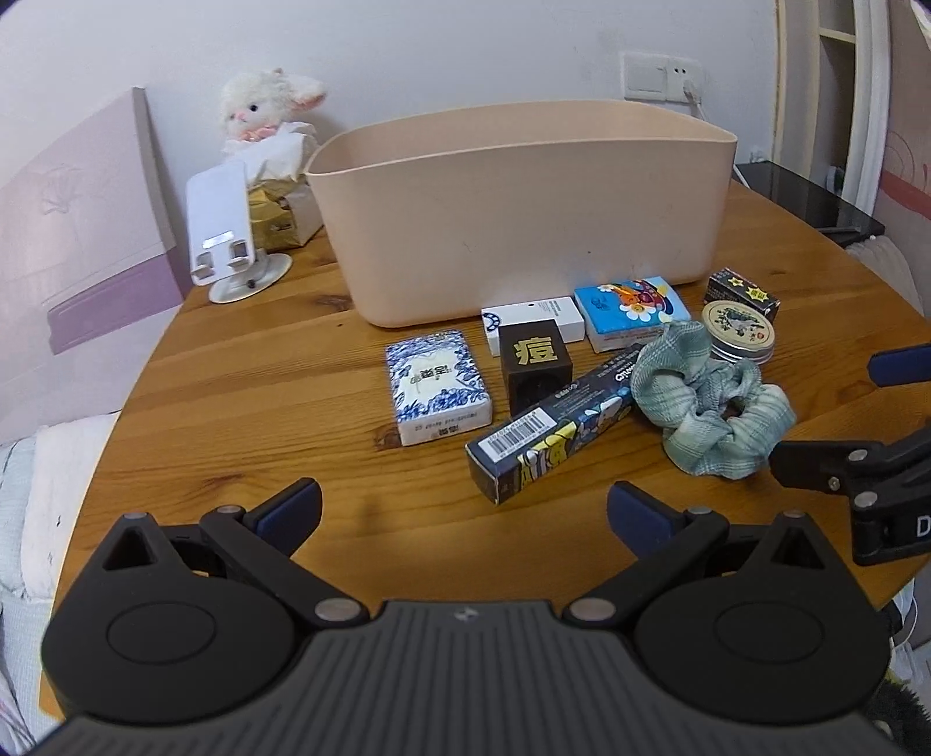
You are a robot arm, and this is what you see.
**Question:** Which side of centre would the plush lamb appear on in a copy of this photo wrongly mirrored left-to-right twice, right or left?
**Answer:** Left

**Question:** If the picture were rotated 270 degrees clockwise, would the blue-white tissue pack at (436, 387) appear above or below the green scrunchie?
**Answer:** Below

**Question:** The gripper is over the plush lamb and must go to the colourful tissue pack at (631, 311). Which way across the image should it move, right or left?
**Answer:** Right

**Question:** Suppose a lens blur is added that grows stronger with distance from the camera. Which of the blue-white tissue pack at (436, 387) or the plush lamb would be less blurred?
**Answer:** The blue-white tissue pack

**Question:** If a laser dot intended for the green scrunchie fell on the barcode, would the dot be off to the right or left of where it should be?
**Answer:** Left

